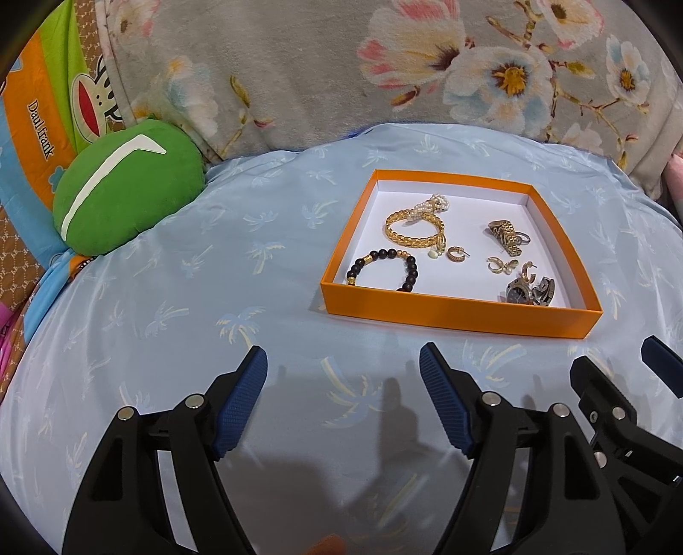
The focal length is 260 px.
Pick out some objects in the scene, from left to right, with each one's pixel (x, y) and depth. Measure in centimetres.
black bead bracelet: [412, 275], 20.2 cm
gold earring: [437, 250], 22.6 cm
gold bracelet: [438, 240], 23.3 cm
orange box: [466, 296], 18.5 cm

